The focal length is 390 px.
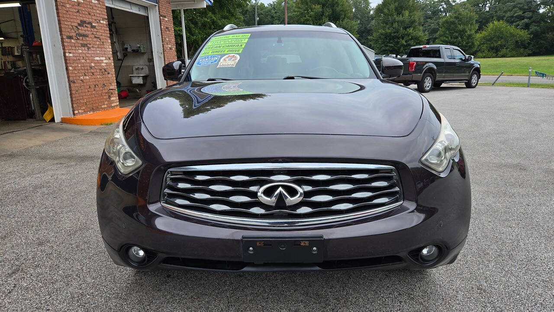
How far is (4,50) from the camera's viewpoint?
1213 cm

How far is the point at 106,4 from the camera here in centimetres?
917

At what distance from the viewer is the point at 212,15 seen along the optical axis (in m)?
26.1

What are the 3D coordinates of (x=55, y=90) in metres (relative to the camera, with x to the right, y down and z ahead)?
(-4.35, -1.29, 7.69)

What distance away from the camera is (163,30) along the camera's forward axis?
39.5 feet

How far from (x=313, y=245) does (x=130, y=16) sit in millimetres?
14047

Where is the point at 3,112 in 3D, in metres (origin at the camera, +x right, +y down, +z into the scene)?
(-6.10, -0.97, 8.73)

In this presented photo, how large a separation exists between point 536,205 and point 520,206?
0.15 m

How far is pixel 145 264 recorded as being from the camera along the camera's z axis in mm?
1787

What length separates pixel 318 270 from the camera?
1.68 meters

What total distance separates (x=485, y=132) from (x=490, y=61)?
5110 cm

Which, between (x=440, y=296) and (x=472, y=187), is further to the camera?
(x=472, y=187)

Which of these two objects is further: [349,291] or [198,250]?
[349,291]

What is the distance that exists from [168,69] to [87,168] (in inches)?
76.0

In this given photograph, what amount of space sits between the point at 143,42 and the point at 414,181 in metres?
13.9

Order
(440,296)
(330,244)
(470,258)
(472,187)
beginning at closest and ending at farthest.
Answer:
(330,244) < (440,296) < (470,258) < (472,187)

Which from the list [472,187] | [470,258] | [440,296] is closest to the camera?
[440,296]

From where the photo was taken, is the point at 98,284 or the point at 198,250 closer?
the point at 198,250

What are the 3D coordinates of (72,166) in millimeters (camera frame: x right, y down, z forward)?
(-2477, 126, 4738)

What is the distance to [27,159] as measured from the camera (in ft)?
16.7

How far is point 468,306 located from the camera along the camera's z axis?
6.47 ft

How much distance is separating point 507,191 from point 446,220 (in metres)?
2.49

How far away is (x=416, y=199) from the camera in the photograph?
1.69 metres
